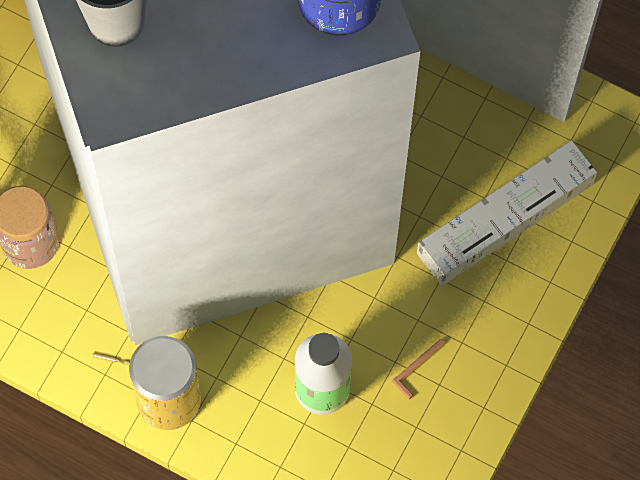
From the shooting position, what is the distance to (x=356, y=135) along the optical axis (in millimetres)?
2023

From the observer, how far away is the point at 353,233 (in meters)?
2.271

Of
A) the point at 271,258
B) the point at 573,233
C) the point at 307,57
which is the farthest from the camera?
the point at 573,233

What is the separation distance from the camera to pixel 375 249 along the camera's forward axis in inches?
92.16

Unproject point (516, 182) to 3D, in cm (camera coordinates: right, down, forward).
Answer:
(20.6, -6.0, 239.8)

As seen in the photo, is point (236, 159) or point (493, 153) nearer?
point (236, 159)

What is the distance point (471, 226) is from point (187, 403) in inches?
13.97

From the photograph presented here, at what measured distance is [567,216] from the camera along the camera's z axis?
2.426 m

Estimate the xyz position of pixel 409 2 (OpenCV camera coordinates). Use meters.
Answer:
(0.094, -0.249, 2.398)

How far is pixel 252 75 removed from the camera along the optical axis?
74.19 inches

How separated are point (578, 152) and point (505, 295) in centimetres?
17.0

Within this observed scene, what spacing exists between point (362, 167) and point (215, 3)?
269mm

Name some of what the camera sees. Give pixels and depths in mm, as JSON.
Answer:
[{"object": "can", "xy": [165, 382], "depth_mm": 2234}, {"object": "jar", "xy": [27, 228], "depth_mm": 2310}]

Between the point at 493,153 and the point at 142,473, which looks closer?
the point at 493,153

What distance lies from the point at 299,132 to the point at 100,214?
19.5cm

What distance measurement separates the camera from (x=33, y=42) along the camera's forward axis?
97.91 inches

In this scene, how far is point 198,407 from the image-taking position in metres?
2.340

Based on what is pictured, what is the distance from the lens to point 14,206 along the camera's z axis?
7.604 feet
